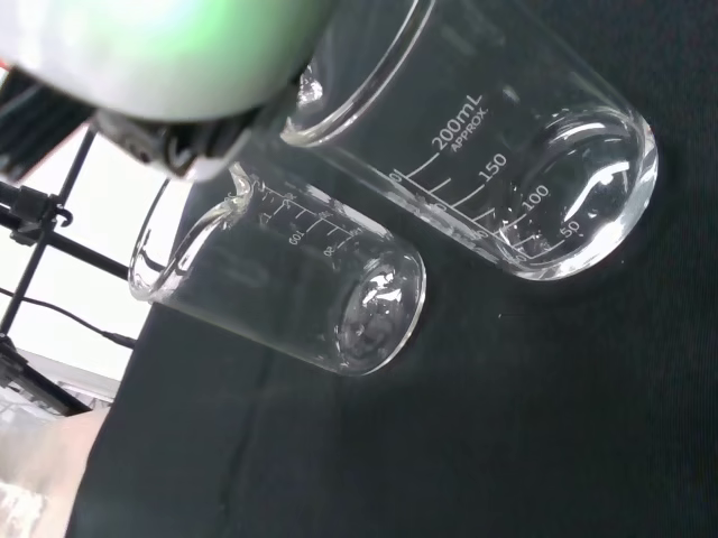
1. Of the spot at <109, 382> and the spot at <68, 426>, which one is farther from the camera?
the spot at <109, 382>
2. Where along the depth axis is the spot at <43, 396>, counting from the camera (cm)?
66.6 centimeters
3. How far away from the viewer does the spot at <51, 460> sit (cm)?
61.8 centimeters
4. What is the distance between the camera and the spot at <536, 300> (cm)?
22.0 centimeters
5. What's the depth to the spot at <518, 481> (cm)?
19.7 centimeters
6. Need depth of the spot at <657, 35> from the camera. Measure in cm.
22.6 centimeters
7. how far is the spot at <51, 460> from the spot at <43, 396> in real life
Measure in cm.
7.4 centimeters
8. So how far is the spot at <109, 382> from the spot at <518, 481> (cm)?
231.0 centimeters
